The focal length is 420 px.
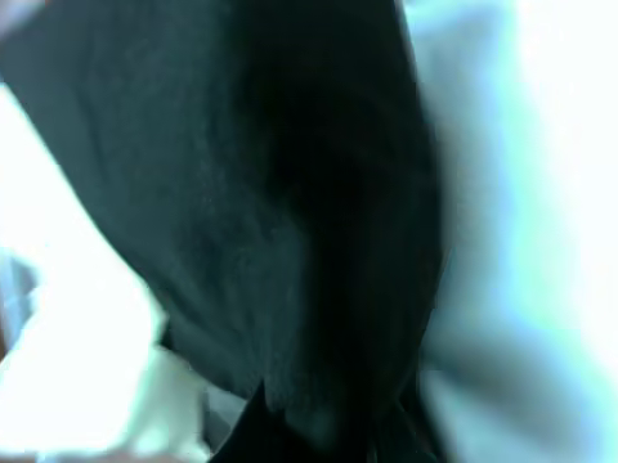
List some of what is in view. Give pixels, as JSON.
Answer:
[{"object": "blurred black garment", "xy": [271, 207]}]

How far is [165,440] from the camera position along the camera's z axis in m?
0.185

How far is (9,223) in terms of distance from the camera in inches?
8.38

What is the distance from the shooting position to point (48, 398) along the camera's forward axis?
0.195m

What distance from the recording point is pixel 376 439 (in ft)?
0.198

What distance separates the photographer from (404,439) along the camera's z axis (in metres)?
0.060

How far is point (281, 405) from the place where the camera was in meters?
0.071

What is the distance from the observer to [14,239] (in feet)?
0.713

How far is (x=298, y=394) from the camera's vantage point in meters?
0.072
